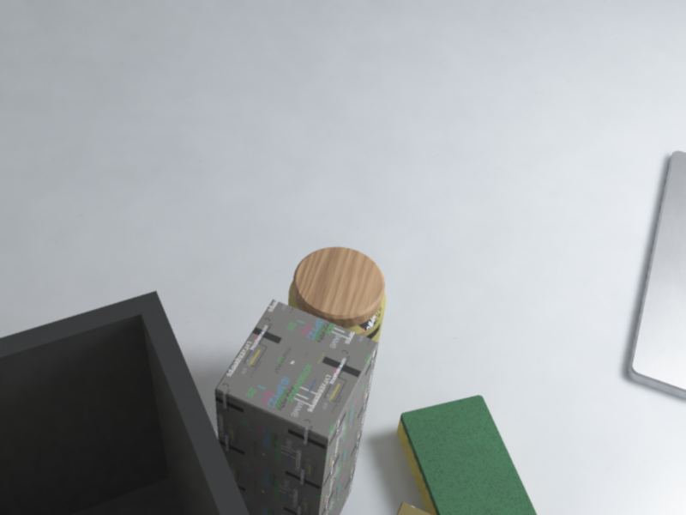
Give me the range from the camera to the box @ (295, 413). Give it in cm. Return JSON.
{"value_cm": 49.2}

Please report the distance between the lens and the surface at (280, 314). Give it in cm. Return JSON.
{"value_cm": 53.5}

What's the depth to the surface at (210, 162)? Give it in cm. Return JSON.
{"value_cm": 91.4}

Straight-line distance, the box @ (295, 413) to the surface at (297, 448)? Give it in cm. Return JSON.
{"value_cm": 2.7}

Would you say the surface at (297, 448) is behind the surface at (459, 506), depth-wise, from the camera's view? Return JSON.
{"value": false}

120 cm — is the surface at (111, 455) closer than that to the camera? Return JSON.
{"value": true}

How far does the surface at (280, 314) sit from the surface at (210, 162)? Give it in cm. Return JSON.
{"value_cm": 41.5}

Tell me how much more distant the surface at (344, 187) is than the surface at (251, 498). Give it in cm. Return JSON.
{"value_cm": 31.9}

